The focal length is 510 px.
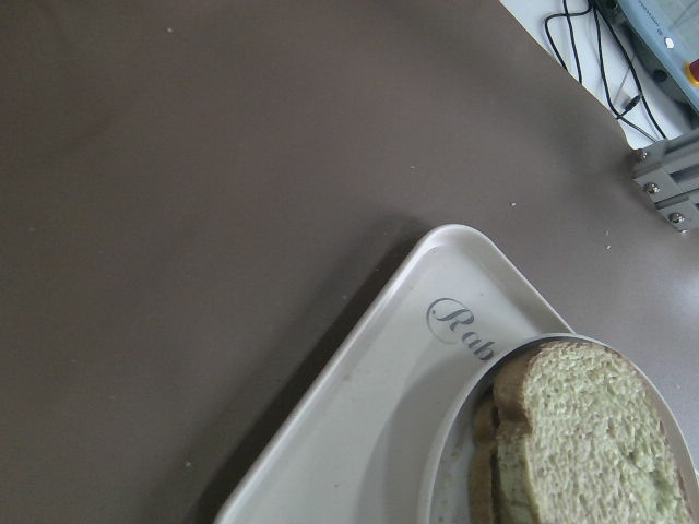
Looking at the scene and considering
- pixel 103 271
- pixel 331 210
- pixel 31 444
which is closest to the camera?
pixel 31 444

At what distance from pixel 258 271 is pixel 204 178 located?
48 millimetres

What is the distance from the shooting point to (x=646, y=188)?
383 millimetres

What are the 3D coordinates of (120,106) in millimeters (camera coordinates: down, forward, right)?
(-69, 219, -99)

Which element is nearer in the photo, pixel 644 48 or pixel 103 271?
pixel 103 271

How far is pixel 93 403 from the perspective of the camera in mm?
189

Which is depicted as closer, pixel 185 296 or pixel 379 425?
pixel 185 296

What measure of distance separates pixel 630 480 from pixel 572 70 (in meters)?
0.480

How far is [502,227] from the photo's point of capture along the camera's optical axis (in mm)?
312

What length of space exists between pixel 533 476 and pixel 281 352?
12.2 cm

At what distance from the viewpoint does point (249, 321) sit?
0.224m

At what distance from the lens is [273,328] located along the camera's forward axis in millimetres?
229

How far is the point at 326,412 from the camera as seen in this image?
22.9cm

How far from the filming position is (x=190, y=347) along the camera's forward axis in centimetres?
21.0

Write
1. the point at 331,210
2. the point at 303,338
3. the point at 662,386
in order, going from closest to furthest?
1. the point at 303,338
2. the point at 331,210
3. the point at 662,386

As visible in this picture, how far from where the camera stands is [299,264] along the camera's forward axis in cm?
24.2

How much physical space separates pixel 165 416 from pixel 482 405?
15.2cm

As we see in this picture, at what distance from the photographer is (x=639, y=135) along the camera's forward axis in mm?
603

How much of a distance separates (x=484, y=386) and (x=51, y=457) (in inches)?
7.67

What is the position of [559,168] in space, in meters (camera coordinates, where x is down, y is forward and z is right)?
(-0.067, 0.351, 0.145)

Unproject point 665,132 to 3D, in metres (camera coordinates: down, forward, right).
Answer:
(-0.167, 0.640, 0.399)

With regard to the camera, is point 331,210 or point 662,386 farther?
point 662,386

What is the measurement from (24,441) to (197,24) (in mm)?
195
